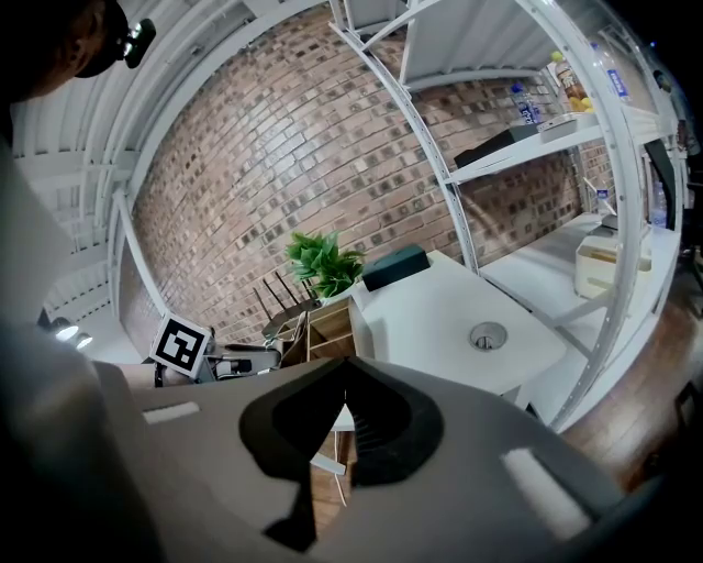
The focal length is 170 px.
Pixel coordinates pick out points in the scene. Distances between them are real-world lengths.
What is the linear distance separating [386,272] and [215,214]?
3.072 ft

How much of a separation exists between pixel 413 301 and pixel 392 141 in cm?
60.1

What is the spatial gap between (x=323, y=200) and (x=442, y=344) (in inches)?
25.45

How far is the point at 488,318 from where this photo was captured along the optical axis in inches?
9.57

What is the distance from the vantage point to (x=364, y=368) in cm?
8.7

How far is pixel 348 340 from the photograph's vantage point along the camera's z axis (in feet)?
0.898

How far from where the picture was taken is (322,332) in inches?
13.20

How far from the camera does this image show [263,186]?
65.7cm

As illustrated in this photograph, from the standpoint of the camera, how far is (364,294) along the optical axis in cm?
60.4

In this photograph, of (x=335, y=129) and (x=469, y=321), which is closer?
(x=469, y=321)

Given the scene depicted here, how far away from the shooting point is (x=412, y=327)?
33.5 centimetres

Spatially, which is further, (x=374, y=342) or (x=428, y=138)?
(x=428, y=138)

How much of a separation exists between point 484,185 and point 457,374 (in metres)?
0.730

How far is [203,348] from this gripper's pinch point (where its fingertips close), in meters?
0.193

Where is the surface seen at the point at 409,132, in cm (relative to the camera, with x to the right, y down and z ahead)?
(23.1, -56.4, 50.2)

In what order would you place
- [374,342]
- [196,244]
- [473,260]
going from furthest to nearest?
[196,244] → [473,260] → [374,342]

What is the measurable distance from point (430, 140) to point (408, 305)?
1.900ft

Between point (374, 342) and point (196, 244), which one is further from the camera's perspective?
point (196, 244)

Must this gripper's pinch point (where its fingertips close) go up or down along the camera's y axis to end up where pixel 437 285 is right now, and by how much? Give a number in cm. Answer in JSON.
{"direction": "up", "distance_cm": 3.3}

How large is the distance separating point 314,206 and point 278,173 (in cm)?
23.1

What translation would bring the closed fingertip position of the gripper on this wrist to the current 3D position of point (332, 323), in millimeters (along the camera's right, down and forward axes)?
(-28, 40, 221)

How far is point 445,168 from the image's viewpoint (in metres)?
0.486

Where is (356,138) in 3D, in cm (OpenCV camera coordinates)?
(2.7, -55.0, 54.0)

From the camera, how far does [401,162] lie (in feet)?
1.809

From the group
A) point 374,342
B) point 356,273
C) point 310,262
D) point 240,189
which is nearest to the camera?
point 374,342

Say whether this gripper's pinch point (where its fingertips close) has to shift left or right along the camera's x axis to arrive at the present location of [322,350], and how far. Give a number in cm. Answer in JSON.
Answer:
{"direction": "left", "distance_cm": 4.2}

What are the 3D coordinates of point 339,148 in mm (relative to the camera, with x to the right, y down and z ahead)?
(-39, -514, 565)
